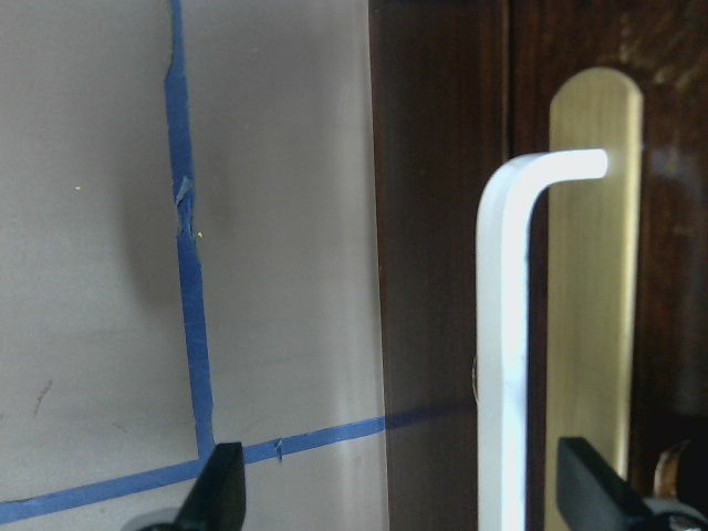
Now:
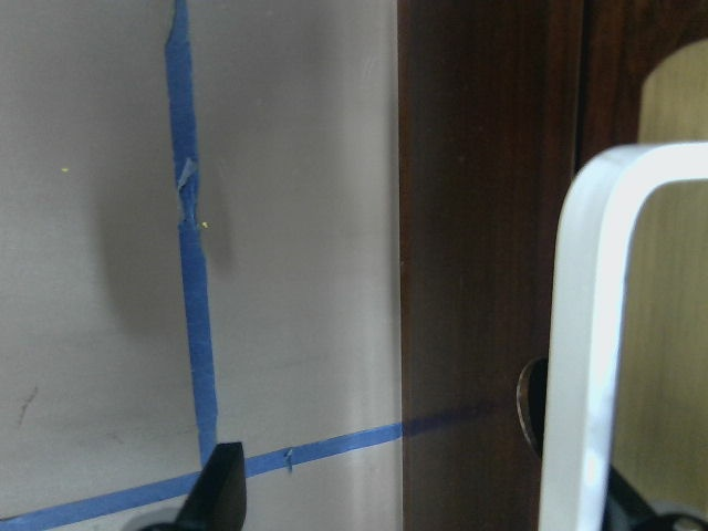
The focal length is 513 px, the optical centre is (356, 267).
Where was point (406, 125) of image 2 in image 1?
[379, 144]
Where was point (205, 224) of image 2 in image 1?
[200, 234]
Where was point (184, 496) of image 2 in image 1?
[182, 488]
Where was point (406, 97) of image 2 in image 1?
[378, 120]
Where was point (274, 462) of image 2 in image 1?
[266, 452]
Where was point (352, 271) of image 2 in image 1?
[334, 276]
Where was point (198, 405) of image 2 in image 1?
[195, 398]
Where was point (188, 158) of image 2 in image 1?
[185, 176]
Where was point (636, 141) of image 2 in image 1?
[547, 149]
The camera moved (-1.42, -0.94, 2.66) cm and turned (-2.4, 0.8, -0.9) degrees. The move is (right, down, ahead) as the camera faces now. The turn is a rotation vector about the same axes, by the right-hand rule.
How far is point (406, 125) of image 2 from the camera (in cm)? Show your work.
Match in image 1: (379, 144)
Lens distortion: small
Corrected for the turn = (379, 144) rotated by (2.4, -0.8, 0.9) degrees = (374, 121)
Parallax in x = 374 - 406 = -32 px
Pixels from centre = 374 - 356 = 18 px
Depth = (focal length · move right - pixels from centre · move ahead) / parallax = (513 · (-1.42) - 18 · 2.66) / (-32) = (-728.46 - 47.88) / (-32) = -776.34 / (-32) = 24.3 cm
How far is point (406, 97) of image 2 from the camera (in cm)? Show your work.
Match in image 1: (378, 120)
Lens distortion: small
Corrected for the turn = (378, 120) rotated by (2.4, -0.8, 0.9) degrees = (374, 97)
Parallax in x = 374 - 406 = -32 px
Pixels from centre = 374 - 356 = 18 px
Depth = (focal length · move right - pixels from centre · move ahead) / parallax = (513 · (-1.42) - 18 · 2.66) / (-32) = (-728.46 - 47.88) / (-32) = -776.34 / (-32) = 24.3 cm
